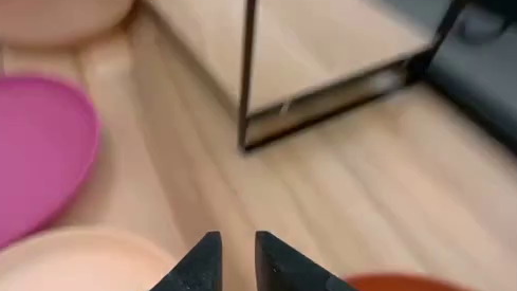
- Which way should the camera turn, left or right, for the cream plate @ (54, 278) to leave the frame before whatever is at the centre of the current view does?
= right
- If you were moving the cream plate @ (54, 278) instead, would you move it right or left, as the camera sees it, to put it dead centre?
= right
